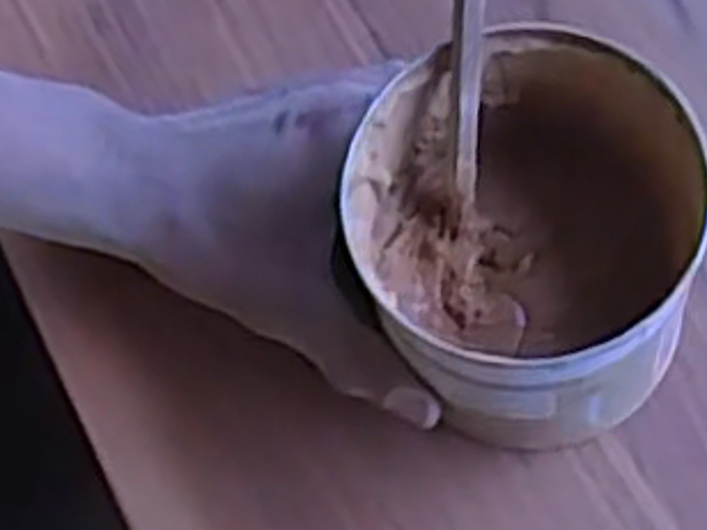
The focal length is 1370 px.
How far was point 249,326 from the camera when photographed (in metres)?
0.476

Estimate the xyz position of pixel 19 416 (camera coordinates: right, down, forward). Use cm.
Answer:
(-23.6, 10.8, 102.2)

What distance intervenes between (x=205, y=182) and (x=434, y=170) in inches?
2.97

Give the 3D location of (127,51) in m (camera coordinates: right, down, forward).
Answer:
(-0.088, -0.084, 0.550)

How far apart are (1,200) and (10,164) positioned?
0.044 ft

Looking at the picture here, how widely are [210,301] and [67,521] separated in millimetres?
622

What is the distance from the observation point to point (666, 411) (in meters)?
0.471

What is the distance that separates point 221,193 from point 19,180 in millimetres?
63

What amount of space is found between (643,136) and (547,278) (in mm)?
56

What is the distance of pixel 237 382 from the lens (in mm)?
484

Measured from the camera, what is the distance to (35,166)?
1.476 feet

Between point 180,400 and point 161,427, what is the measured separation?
12mm

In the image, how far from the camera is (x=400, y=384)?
1.455ft

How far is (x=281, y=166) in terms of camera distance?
0.453 meters

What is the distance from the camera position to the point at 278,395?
48.0cm

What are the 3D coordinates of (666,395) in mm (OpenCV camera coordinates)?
(109, 46, 471)

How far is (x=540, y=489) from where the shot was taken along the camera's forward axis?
1.511 ft

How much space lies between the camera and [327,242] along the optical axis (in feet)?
1.466
